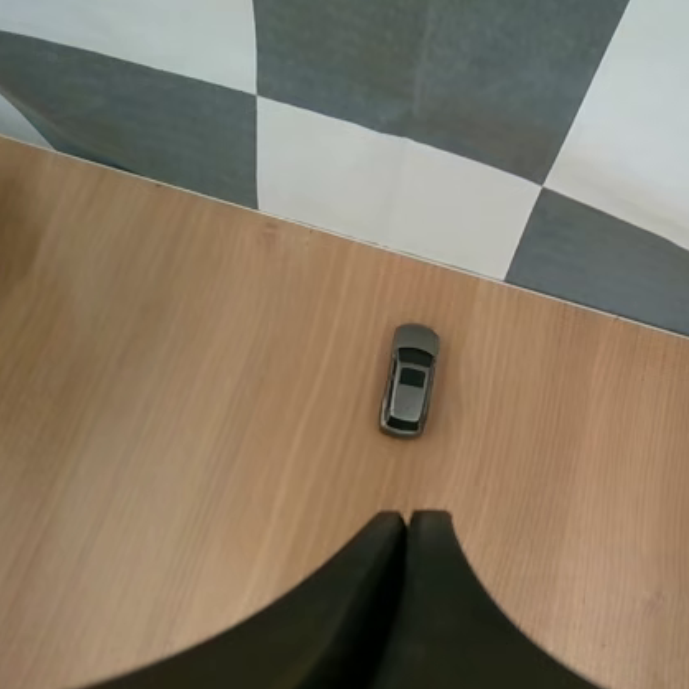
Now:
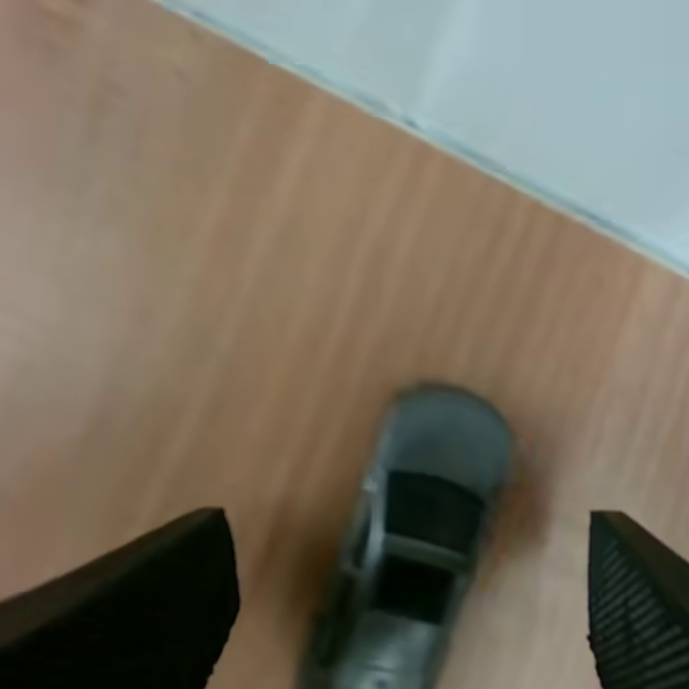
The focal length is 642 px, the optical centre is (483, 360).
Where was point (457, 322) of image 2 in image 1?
[413, 308]
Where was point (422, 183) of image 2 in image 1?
[393, 265]
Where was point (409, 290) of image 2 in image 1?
[395, 300]
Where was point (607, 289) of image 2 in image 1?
[465, 290]
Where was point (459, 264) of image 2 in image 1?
[411, 289]
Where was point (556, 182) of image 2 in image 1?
[439, 257]
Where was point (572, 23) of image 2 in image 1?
[429, 207]
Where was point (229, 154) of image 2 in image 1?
[328, 266]
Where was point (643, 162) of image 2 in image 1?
[464, 243]
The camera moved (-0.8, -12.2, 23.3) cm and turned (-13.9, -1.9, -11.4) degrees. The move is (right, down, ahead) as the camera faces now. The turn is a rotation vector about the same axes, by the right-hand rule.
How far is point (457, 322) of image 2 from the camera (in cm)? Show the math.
Match in image 1: (413, 308)
Lens distortion: small
With the camera's turn undone = (413, 308) rotated by (13.9, 1.9, 11.4) degrees = (460, 135)
Disparity in y = 135 - 322 = -187 px
Pixels from centre = 135 - 360 = -225 px
Depth = (focal length * move down - pixels from centre * move ahead) / disparity = (642 * (-12.2) - (-225) * 23.3) / (-187) = (-7832.4 - (-5242.5)) / (-187) = -2589.9 / (-187) = 13.8 cm
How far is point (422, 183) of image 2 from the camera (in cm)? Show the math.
Match in image 1: (393, 265)
Lens distortion: small
With the camera's turn undone = (393, 265) rotated by (13.9, 1.9, 11.4) degrees = (447, 83)
Disparity in y = 83 - 183 = -100 px
Pixels from centre = 83 - 360 = -277 px
Depth = (focal length * move down - pixels from centre * move ahead) / disparity = (642 * (-12.2) - (-277) * 23.3) / (-100) = (-7832.4 - (-6454.1)) / (-100) = -1378.3 / (-100) = 13.8 cm
